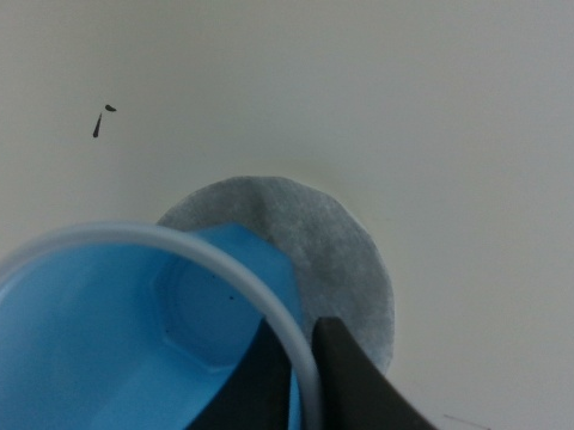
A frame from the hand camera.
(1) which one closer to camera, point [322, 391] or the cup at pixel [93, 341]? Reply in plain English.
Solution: The nearer one is point [322, 391].
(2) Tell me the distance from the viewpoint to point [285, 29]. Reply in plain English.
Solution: Depth: 16 centimetres.
